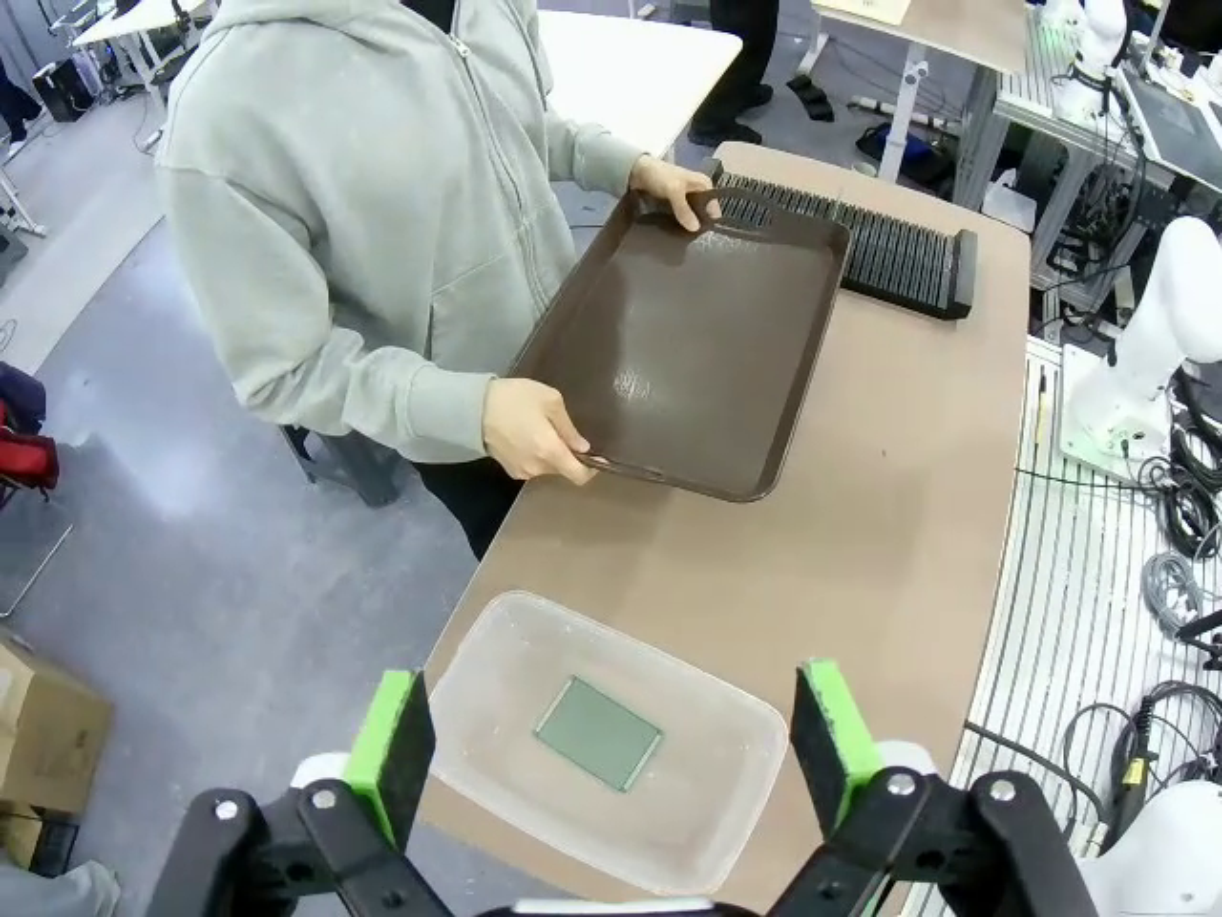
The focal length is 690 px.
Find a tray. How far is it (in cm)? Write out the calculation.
Position in the image: (676, 342)
Edge pixels: (558, 292), (809, 372)
Apparent size = sqrt((809 - 558)^2 + (372 - 292)^2) = 263 px
Real size: about 28.3 cm
Distance = focal length * real size / apparent size = 690 * 28.3 / 263 = 74.2 cm
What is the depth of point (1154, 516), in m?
0.911
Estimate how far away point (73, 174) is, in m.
2.967
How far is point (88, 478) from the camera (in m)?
1.952
